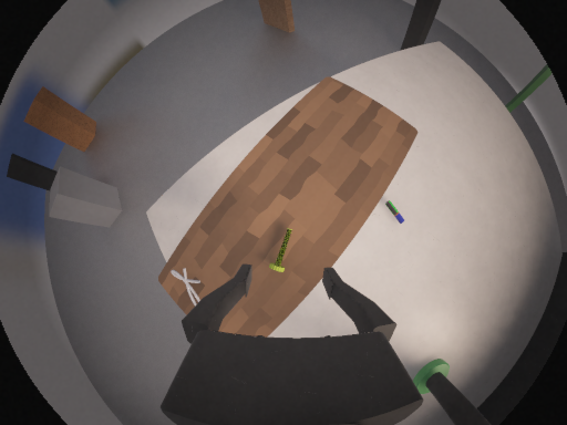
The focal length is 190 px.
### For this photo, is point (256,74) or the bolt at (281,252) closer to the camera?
The bolt at (281,252)

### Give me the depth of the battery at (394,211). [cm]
About 27.4cm

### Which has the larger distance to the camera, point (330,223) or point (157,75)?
Point (157,75)

